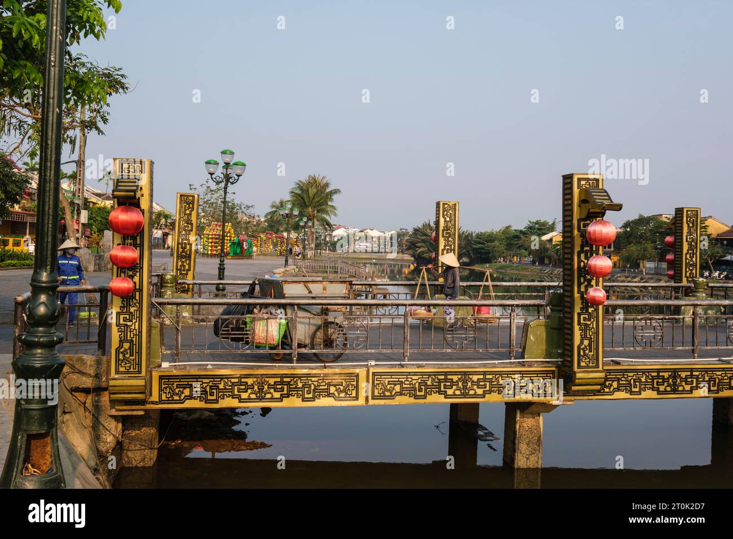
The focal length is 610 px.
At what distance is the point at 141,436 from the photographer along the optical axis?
26.1 ft

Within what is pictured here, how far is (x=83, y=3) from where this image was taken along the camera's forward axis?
8953 mm

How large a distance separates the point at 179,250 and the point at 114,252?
6292 millimetres

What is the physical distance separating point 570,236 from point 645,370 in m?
2.07

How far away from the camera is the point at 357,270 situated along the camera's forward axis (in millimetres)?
42062

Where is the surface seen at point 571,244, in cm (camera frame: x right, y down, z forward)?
(257, -31, 771)

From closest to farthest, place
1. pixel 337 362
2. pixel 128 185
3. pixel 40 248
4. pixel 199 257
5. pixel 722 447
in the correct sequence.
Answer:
pixel 40 248
pixel 128 185
pixel 337 362
pixel 722 447
pixel 199 257

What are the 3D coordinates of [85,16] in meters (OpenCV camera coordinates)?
(-4.05, -3.65, 8.86)

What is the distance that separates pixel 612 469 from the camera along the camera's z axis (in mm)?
9406

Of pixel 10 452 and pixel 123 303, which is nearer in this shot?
pixel 10 452

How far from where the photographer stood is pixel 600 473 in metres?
9.24

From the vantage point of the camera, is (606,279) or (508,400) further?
(606,279)

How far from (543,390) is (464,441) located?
9.90 ft

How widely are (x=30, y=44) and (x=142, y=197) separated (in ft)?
13.6

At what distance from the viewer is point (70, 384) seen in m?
7.29

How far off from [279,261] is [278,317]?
46428mm

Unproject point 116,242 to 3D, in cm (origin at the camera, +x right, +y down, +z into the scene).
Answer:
(-281, -30, 692)

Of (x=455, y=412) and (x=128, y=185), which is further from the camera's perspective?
(x=455, y=412)

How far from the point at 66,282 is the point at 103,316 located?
403 cm

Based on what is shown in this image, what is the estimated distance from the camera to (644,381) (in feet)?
26.4

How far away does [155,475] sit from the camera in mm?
8070

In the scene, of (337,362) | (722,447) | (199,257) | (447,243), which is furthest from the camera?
(199,257)

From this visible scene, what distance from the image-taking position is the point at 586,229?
7.52 metres
